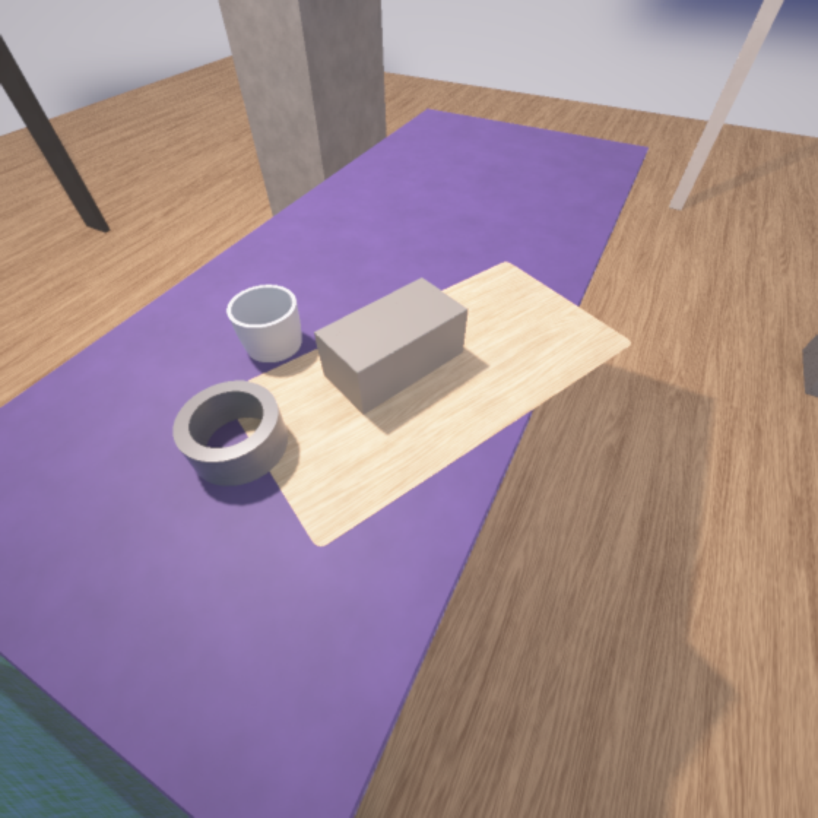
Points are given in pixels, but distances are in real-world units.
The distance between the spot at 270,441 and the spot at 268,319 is 23.1 cm.
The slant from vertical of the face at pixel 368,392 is 0°.
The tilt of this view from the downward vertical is 39°.
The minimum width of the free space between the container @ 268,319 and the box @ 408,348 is 5.5 cm.
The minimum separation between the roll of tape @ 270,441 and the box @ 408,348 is 7.7 cm.
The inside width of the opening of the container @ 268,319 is 7.6 cm.
